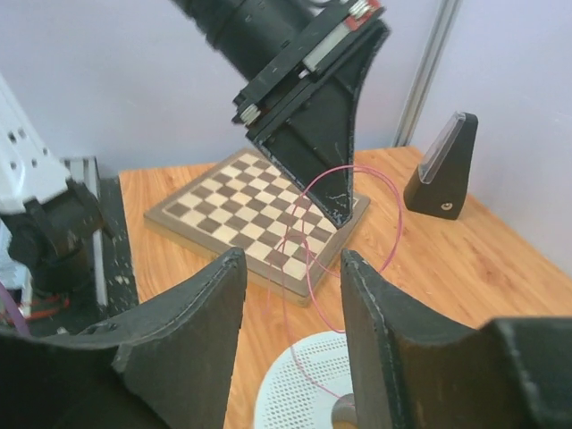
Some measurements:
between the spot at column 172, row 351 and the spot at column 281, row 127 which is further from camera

the spot at column 281, row 127

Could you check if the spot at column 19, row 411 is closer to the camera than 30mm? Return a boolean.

False

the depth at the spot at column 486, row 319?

Close to 560mm.

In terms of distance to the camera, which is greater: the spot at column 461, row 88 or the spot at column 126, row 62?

The spot at column 461, row 88 is farther.

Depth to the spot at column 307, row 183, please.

Close to 238mm.

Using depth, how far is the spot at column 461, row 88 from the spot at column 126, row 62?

Roughly 678mm in a straight line.

